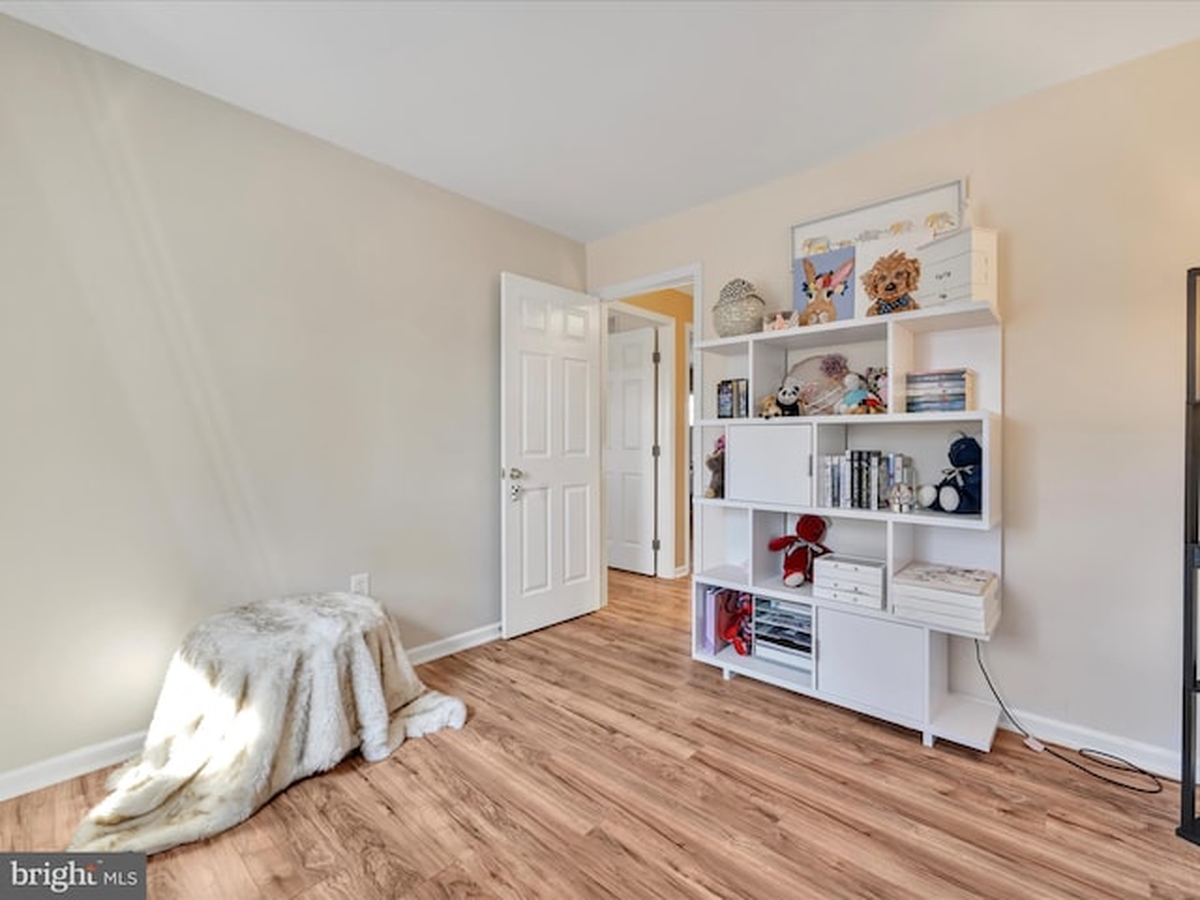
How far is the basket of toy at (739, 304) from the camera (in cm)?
246.5
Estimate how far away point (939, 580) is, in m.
1.947
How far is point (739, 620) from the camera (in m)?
2.602
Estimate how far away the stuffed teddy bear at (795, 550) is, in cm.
241.6
